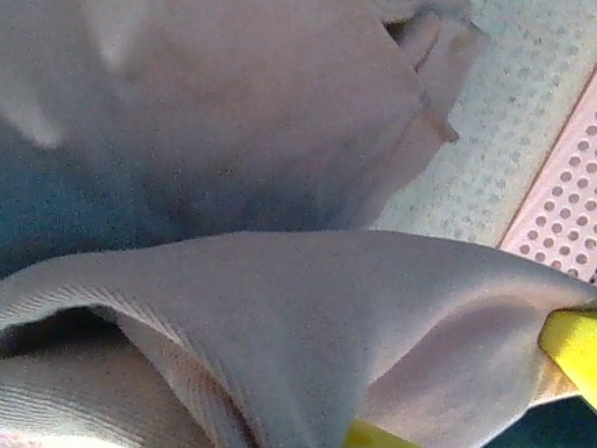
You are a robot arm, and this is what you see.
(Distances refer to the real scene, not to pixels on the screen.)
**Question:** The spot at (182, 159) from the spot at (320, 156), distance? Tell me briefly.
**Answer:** ~0.069 m

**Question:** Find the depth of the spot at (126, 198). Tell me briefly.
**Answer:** Roughly 0.173 m from the viewpoint.

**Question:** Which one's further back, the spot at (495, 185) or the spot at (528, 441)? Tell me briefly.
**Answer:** It's the spot at (528, 441).

